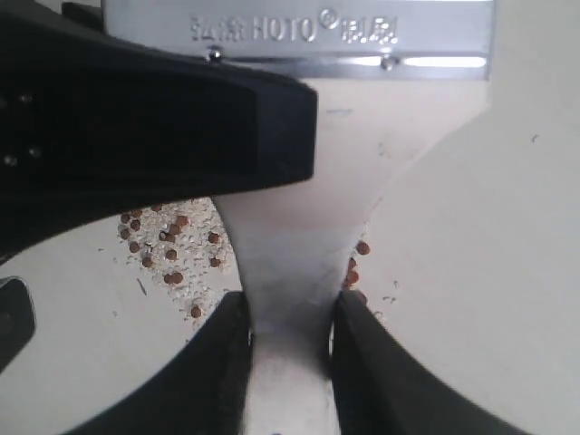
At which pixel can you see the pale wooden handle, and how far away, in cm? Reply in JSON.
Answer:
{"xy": [290, 236], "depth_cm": 10.6}

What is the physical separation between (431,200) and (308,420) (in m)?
0.19

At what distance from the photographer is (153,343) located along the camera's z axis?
1.117 ft

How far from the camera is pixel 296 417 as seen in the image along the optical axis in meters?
0.12

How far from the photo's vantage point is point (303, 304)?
11.1cm

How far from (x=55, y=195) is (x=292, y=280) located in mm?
57

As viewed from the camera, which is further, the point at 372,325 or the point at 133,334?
the point at 133,334

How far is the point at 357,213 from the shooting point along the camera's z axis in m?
0.10

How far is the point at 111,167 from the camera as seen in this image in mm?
73

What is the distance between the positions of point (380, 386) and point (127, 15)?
82 millimetres

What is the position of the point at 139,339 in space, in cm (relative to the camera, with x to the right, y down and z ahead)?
(-11.4, 10.7, 34.4)

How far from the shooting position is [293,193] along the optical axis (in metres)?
0.10

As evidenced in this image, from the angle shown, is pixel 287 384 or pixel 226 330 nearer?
pixel 226 330

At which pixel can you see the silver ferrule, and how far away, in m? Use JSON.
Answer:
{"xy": [299, 37], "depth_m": 0.088}

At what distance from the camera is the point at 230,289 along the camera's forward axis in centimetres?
32.1

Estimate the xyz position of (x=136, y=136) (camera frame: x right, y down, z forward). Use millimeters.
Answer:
(-25, -10, 72)

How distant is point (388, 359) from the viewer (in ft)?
0.28

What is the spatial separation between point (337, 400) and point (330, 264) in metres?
0.03

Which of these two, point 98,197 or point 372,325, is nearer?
point 98,197
